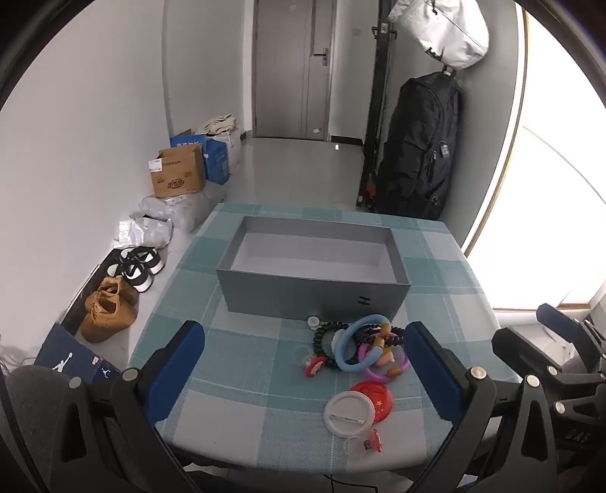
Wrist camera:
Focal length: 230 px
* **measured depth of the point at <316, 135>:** 90.1 inches
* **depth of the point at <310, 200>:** 51.1 inches
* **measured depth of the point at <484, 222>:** 15.9 inches
